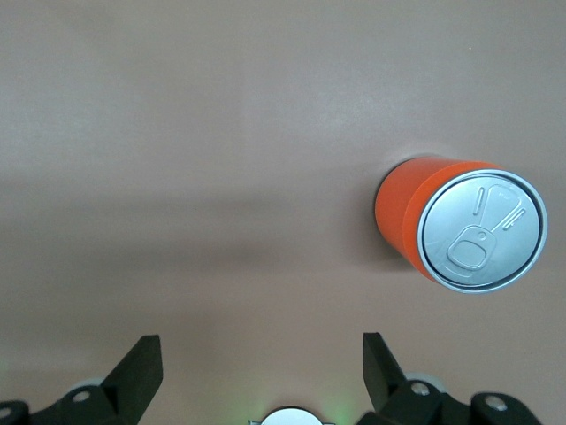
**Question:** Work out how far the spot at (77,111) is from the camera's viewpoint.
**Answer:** 62.5 cm

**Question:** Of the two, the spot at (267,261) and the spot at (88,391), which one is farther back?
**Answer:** the spot at (267,261)

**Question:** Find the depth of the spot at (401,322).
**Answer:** 68.8 cm

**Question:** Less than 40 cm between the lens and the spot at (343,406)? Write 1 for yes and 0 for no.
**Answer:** 0

